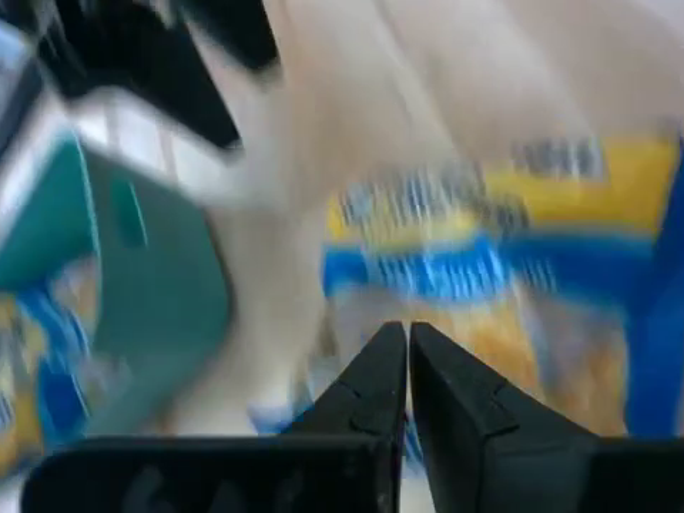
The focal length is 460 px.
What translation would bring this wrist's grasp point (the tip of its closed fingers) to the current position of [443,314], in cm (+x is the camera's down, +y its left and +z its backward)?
(-0.1, -1.9, -4.4)

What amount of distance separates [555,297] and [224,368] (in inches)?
7.24

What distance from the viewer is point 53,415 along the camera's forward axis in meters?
0.25

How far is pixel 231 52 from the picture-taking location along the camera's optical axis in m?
0.14

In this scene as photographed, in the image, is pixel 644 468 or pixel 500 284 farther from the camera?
pixel 500 284

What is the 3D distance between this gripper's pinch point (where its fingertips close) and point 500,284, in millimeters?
47

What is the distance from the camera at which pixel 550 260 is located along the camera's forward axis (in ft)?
0.44

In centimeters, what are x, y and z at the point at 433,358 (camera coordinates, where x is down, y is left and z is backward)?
(1.9, -1.7, -8.3)

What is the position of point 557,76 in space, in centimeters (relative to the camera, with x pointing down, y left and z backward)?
(-6.6, -8.0, -16.6)

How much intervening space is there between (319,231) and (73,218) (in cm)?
17.1

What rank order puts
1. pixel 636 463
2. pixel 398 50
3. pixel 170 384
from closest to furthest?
1. pixel 636 463
2. pixel 398 50
3. pixel 170 384

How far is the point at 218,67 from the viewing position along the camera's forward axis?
1.082 ft

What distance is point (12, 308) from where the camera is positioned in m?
0.30

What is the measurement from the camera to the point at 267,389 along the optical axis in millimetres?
231

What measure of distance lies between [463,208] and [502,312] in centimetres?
3.6

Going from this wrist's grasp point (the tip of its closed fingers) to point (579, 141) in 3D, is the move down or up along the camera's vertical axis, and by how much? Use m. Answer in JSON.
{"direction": "up", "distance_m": 0.060}

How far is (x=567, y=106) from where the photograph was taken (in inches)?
6.34

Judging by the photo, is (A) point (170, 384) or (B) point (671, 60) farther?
(A) point (170, 384)

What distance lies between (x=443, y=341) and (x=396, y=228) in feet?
0.26

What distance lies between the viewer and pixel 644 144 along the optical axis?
5.40 inches

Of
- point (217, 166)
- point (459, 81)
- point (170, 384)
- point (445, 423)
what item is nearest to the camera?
point (445, 423)

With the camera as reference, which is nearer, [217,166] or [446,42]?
[446,42]

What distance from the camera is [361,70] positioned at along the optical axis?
235 mm

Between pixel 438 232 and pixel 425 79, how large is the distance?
88 millimetres

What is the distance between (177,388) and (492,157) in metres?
0.20

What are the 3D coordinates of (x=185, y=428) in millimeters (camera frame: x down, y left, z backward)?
(99, 89, -268)

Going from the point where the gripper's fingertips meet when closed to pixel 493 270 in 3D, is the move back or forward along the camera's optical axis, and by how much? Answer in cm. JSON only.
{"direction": "forward", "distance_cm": 3.3}
